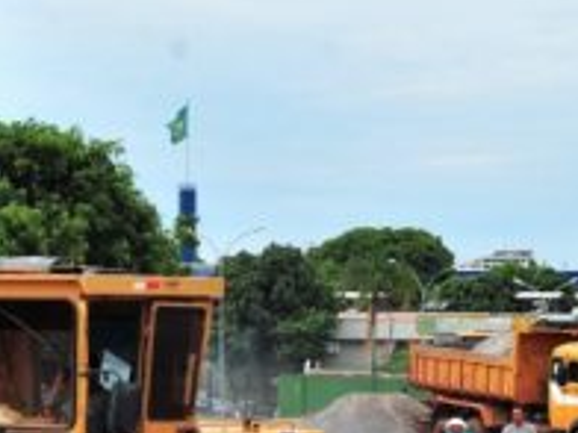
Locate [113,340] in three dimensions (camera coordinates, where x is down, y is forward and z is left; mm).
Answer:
(688, 13349, 975)

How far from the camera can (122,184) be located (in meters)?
63.2

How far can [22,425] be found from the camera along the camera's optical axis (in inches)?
522

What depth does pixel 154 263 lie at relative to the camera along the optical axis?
64.4 metres

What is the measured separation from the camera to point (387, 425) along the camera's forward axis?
5246cm

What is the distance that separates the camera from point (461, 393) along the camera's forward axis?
49296 mm

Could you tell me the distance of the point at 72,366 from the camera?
13.2m

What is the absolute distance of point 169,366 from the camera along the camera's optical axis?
13782 millimetres

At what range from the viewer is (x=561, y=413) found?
146 feet

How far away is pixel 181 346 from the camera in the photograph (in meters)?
13.8

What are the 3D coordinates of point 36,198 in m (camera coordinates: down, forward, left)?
(-0.45, 60.93, 6.38)
